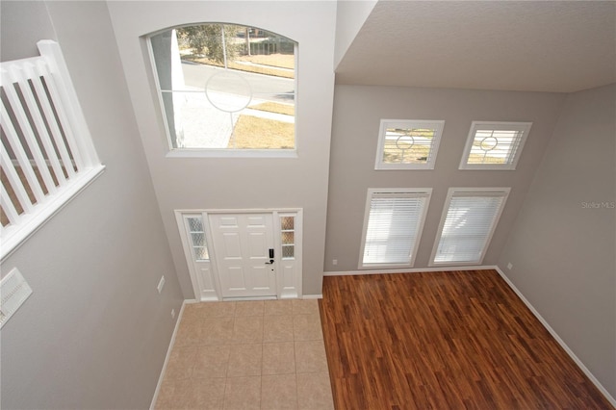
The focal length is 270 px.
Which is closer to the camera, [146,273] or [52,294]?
[52,294]

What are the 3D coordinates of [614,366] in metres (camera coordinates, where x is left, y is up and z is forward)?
(-4.09, -2.15, 3.59)

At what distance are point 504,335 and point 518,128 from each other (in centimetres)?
342

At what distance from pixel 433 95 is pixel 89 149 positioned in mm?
4377

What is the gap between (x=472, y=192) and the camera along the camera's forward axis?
16.1 ft

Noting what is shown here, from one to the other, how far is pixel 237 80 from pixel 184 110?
0.82 metres

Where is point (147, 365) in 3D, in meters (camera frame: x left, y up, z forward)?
(2.01, -2.01, 3.38)

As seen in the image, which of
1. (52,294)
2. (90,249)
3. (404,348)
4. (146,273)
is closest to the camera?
(52,294)

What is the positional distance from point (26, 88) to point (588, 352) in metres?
7.04

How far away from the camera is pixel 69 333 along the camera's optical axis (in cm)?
214

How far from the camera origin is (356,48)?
2.45 m

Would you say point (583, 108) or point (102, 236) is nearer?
point (102, 236)

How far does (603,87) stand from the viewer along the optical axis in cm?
371

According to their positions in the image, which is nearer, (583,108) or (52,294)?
(52,294)

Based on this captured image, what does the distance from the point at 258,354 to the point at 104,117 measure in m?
3.67

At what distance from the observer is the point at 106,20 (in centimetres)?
283

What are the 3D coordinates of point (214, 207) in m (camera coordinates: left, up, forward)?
(1.40, -0.04, 4.02)

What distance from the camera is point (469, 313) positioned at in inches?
190

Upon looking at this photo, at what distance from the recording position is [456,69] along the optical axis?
2.99 meters

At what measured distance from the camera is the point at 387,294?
16.9 ft

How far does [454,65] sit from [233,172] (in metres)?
2.94

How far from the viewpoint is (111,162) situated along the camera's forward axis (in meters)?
2.81

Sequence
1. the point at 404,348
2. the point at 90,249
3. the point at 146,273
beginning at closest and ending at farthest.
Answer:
the point at 90,249 < the point at 146,273 < the point at 404,348
